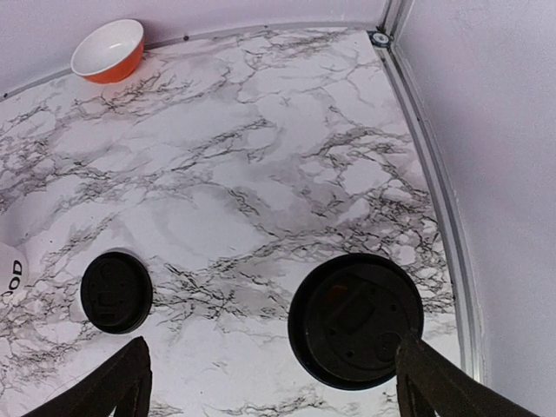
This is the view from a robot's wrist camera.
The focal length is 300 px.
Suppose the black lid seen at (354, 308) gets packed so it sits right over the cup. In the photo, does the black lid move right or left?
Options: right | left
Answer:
left
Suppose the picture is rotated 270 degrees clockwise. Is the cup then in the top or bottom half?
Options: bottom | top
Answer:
bottom
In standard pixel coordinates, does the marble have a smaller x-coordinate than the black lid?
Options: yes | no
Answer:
yes
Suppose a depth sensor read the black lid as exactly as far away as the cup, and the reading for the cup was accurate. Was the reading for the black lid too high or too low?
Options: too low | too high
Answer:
too high
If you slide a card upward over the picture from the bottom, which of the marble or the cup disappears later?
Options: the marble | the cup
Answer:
the marble
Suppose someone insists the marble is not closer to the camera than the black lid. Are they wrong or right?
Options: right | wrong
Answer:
right
